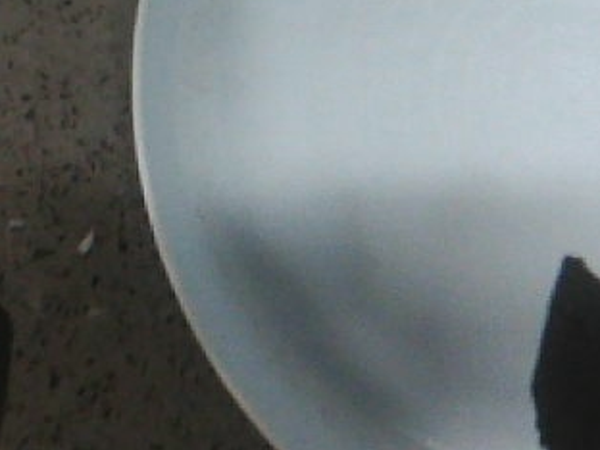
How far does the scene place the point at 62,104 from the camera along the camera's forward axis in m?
0.189

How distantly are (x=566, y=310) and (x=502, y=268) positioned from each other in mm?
94

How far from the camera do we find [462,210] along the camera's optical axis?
0.198 meters

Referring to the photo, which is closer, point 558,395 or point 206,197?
point 558,395

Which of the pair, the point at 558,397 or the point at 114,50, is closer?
the point at 558,397

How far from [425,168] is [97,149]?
68 mm

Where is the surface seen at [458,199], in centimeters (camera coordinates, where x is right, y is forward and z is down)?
(3.3, 19.8, -0.6)

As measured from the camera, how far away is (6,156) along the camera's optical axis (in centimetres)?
18.6

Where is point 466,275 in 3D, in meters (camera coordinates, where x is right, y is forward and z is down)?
(0.034, 0.197, 0.010)

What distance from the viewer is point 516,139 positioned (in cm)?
20.1

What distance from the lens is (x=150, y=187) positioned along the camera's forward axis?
16.9 centimetres

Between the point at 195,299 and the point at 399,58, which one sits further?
the point at 399,58

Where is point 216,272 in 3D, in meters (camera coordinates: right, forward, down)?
(-0.016, 0.185, 0.009)

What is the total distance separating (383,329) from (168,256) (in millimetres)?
50

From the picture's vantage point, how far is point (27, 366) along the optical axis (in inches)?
7.23

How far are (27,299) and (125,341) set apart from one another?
2.1 centimetres

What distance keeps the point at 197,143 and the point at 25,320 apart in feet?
0.156

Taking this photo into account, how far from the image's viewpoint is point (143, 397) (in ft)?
0.613

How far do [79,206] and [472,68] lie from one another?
0.087m

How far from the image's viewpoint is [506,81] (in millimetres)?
202

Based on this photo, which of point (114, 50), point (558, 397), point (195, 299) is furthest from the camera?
point (114, 50)

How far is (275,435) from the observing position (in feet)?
0.562

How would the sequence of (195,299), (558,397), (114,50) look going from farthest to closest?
(114,50) > (195,299) > (558,397)
